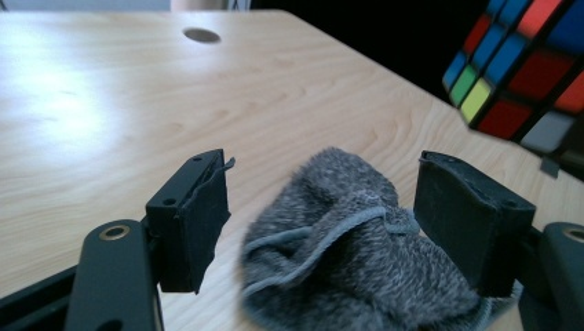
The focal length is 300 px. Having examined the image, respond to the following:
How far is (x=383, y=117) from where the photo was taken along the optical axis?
369mm

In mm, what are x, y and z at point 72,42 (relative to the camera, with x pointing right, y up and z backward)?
(-226, 127, -306)

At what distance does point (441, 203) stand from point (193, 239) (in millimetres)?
71

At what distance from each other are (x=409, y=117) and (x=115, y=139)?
0.33 meters

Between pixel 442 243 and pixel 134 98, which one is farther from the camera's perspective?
pixel 134 98

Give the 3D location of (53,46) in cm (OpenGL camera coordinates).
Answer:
(-23.4, 11.7, -29.1)

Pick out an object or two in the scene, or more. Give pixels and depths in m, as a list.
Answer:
- cloth (345, 254): 0.141 m
- cube (524, 71): 0.109 m

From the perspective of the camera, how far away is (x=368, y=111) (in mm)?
371

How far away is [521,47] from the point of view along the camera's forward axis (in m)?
0.11

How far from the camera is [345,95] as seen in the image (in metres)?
0.39

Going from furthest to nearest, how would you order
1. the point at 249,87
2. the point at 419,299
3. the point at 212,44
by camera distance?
the point at 212,44 → the point at 249,87 → the point at 419,299

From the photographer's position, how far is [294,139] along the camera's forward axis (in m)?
0.28

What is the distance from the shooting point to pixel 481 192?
74 mm

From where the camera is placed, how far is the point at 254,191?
222mm

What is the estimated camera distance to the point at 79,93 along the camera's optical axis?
25.0 cm

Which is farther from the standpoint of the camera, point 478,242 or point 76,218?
point 76,218

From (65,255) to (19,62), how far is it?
0.688 ft

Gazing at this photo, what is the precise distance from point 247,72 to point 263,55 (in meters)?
0.07
